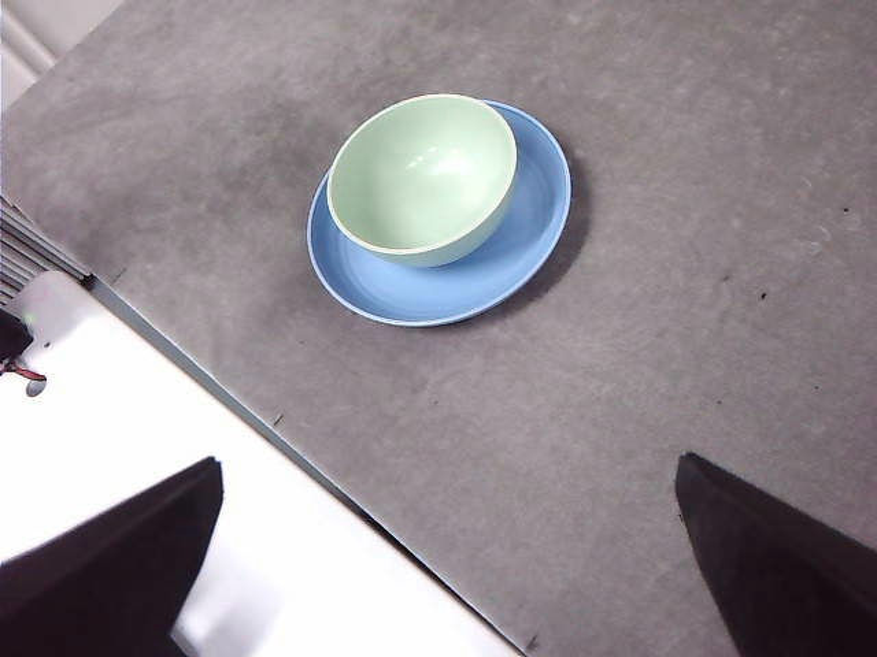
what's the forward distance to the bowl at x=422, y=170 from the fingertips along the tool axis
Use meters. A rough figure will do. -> 0.38 m more.
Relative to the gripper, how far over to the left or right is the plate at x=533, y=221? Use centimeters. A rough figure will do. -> 6 cm to the right or so.
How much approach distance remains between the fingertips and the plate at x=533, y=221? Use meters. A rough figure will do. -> 0.34 m in the pointing direction.
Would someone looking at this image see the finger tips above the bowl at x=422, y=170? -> No.
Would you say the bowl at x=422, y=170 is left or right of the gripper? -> It's left for the bowl at x=422, y=170.
